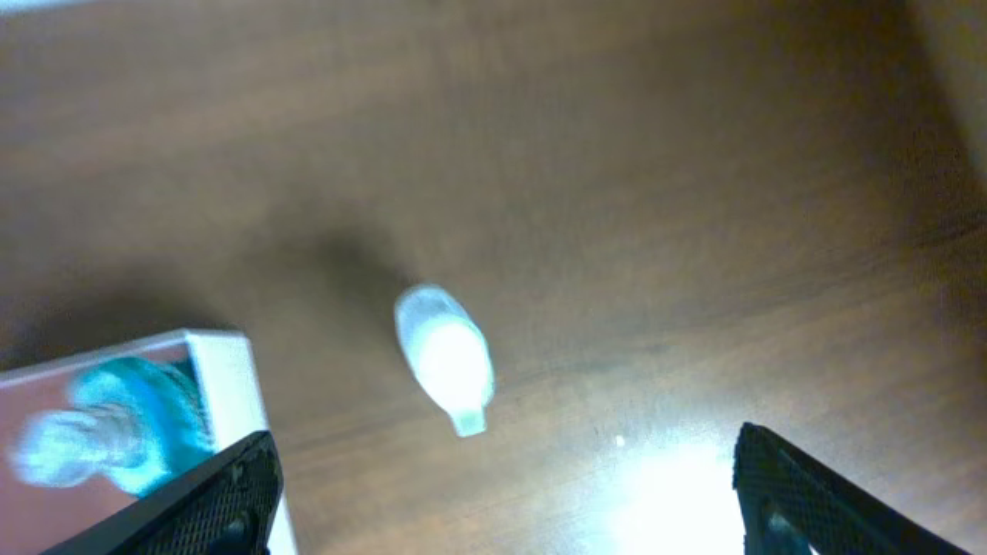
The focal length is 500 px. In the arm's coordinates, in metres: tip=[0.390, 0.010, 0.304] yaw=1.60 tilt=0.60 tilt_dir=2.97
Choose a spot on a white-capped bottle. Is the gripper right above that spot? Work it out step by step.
White-capped bottle: at (443, 344)
Spot straight below the gripper: (447, 395)
Offset right in the picture ≈ -0.003 m
Offset up in the picture ≈ 0.026 m
Picture right, in the arm's axes = (cos(yaw), sin(yaw)) = (cos(1.60), sin(1.60)) = (-0.029, 1.000)
Picture up, in the arm's axes = (-sin(yaw), cos(yaw)) = (-1.000, -0.029)
Move = offset right × picture right + offset up × picture up = -0.003 × (-0.029, 1.000) + 0.026 × (-1.000, -0.029) = (-0.026, -0.004) m
Goal = tip + move = (0.390, 0.010) + (-0.026, -0.004) = (0.364, 0.006) m
Length of the move = √((-0.026)² + (-0.004)²) = 0.026 m
Lined up (within 0.02 m)? 0.026 ≥ 0.02, so no
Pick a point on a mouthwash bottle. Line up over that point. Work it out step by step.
Mouthwash bottle: at (131, 432)
Spot straight below the gripper: (447, 395)
Offset right in the picture ≈ -0.147 m
Offset up in the picture ≈ -0.016 m
Picture right, in the arm's axes = (cos(yaw), sin(yaw)) = (cos(1.60), sin(1.60)) = (-0.029, 1.000)
Picture up, in the arm's axes = (-sin(yaw), cos(yaw)) = (-1.000, -0.029)
Move = offset right × picture right + offset up × picture up = -0.147 × (-0.029, 1.000) + (-0.016) × (-1.000, -0.029) = (0.020, -0.147) m
Goal = tip + move = (0.390, 0.010) + (0.020, -0.147) = (0.410, -0.137) m
Length of the move = √(0.020² + (-0.147)²) = 0.148 m
Lined up before moving (within 0.02 m)? 0.148 ≥ 0.02, so no
